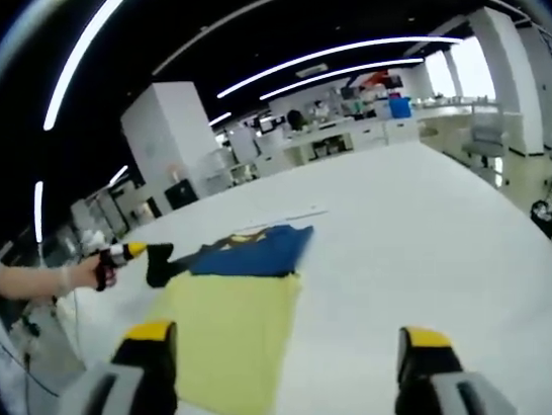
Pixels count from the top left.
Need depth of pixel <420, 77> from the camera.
approximately 4.70 metres

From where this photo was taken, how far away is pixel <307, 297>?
approximately 0.29 metres

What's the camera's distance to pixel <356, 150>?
approximately 2.17 metres

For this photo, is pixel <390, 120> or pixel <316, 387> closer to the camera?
pixel <316, 387>

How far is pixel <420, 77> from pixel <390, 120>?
approximately 5.33 metres

